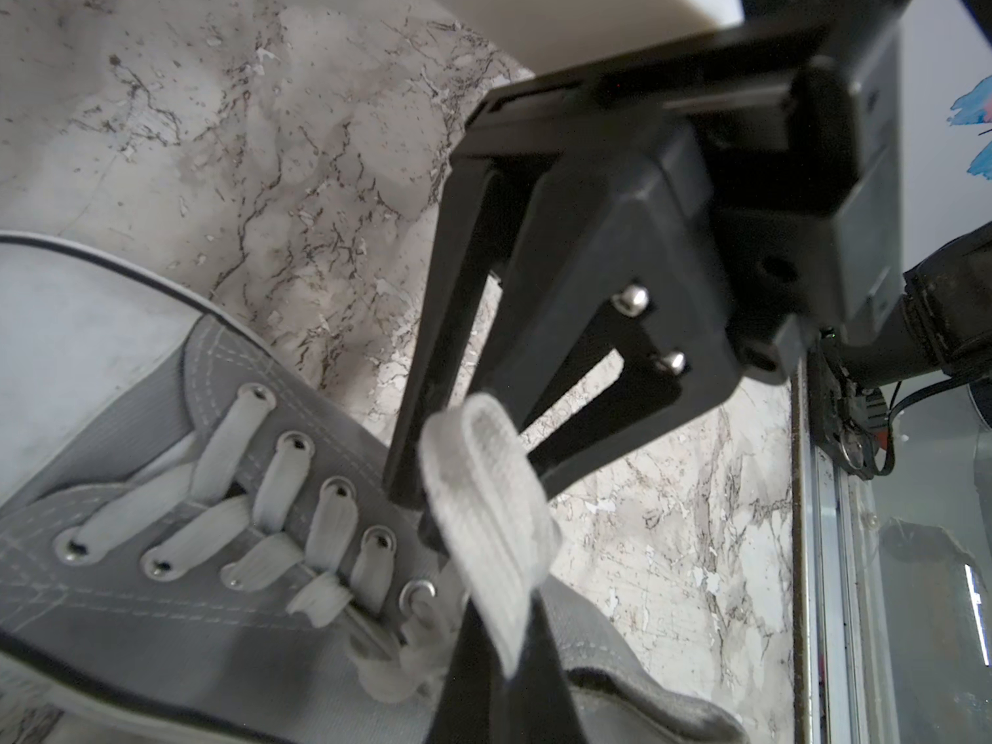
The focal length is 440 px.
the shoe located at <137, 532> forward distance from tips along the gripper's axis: 0.9 centimetres.
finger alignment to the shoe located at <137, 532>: 8.1 centimetres to the left, then 1.1 centimetres up.
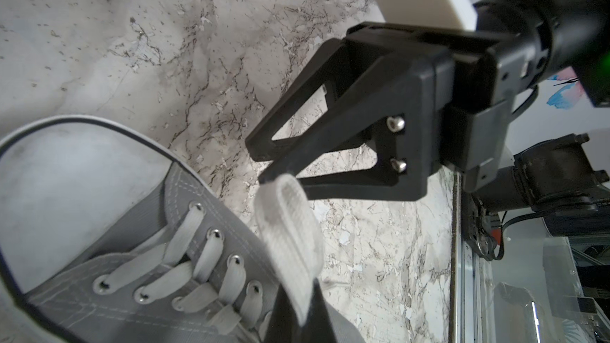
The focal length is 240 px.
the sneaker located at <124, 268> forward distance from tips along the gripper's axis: 0.6 centimetres.
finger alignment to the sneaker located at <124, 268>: 7.3 centimetres to the left, then 0.3 centimetres up.
